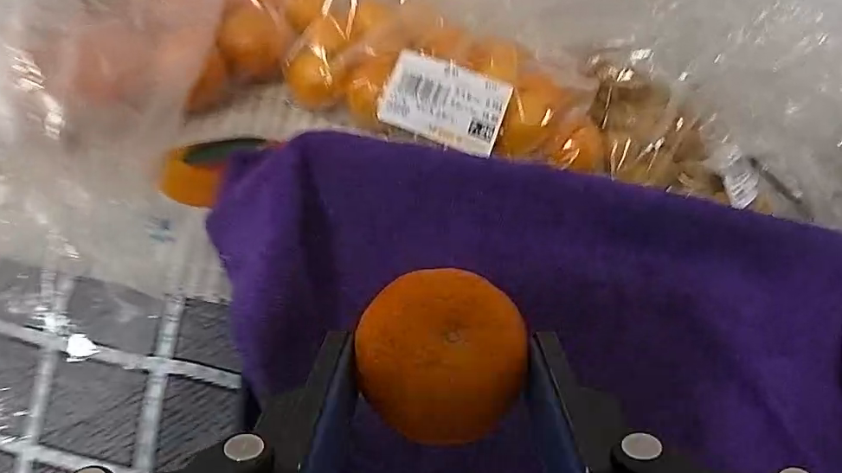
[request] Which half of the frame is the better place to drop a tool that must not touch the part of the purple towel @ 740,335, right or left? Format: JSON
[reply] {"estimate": "left"}
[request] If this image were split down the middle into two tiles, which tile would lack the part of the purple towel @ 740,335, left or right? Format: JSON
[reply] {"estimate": "left"}
